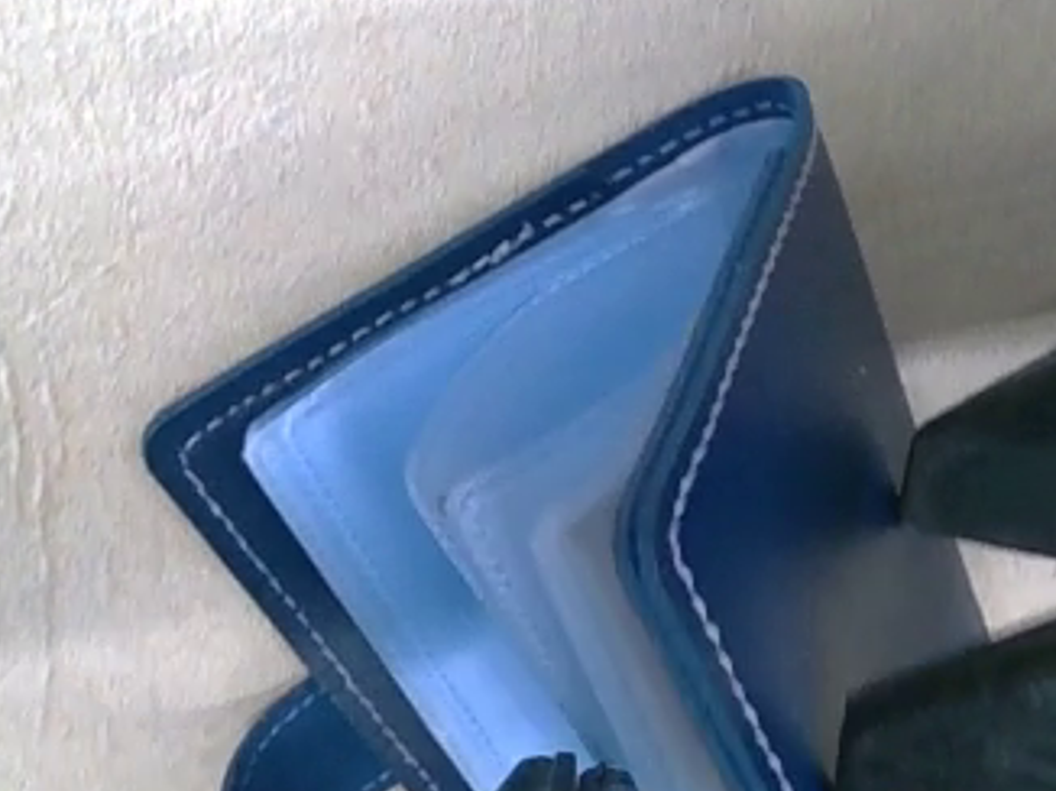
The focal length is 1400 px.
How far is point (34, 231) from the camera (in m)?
0.140
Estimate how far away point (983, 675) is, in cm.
11.0
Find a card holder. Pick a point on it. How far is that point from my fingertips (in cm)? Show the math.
Where the fingertips would meet: pixel (574, 789), depth ≈ 14.8 cm
Card holder: pixel (422, 533), depth ≈ 16.2 cm
Ahead = object depth − fingertip depth = 16.2 − 14.8 = 1.4 cm
Right of the fingertips ≈ -1.8 cm
Down from the fingertips ≈ -2.7 cm
Total distance = √(ahead² + right² + down²) = √(1.4² + (-1.8)² + (-2.7)²) = 3.5 cm
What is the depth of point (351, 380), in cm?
15.4
